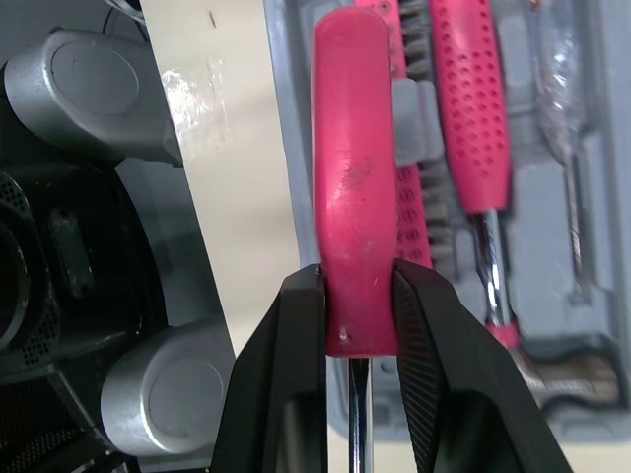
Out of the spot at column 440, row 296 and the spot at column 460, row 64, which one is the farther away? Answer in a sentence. Between the spot at column 460, row 64 and the spot at column 440, row 296, the one that lies farther from the camera is the spot at column 460, row 64.
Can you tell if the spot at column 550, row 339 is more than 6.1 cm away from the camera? yep
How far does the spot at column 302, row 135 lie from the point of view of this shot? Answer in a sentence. The distance between the lens and the spot at column 302, row 135 is 14.4 cm.
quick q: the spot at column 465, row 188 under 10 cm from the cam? nope
